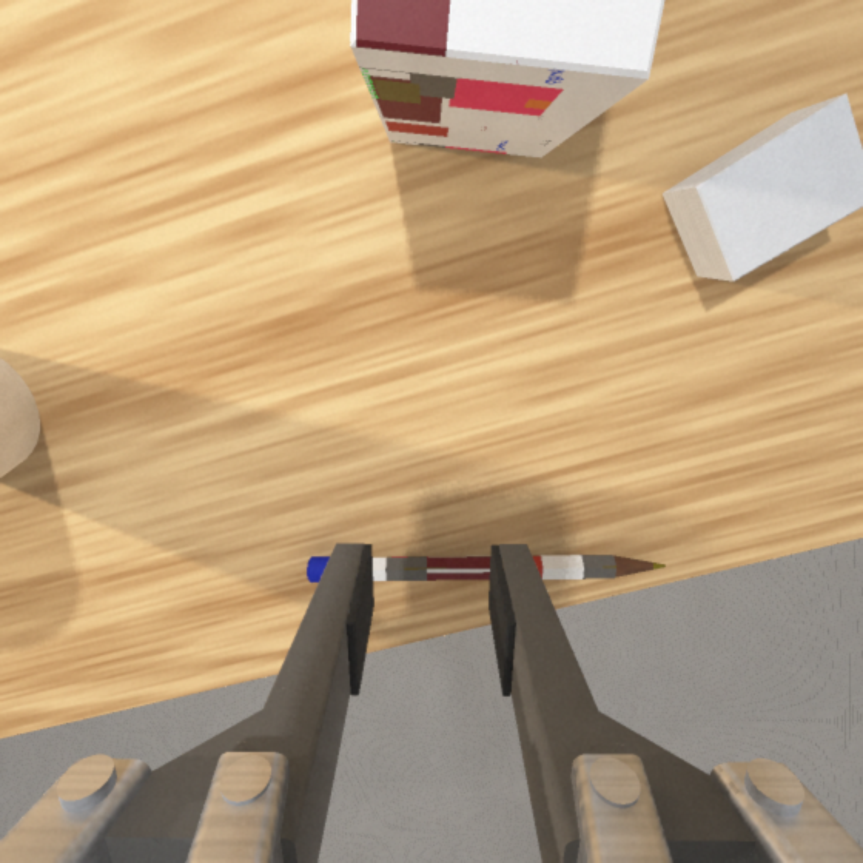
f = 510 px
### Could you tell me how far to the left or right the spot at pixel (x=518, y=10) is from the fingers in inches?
0.5 in right

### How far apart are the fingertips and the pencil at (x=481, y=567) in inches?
4.2 in

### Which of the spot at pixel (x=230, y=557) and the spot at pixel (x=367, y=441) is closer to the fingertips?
The spot at pixel (x=367, y=441)

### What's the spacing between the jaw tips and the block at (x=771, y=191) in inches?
5.4 in

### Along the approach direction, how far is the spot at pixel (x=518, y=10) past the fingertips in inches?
0.3 in

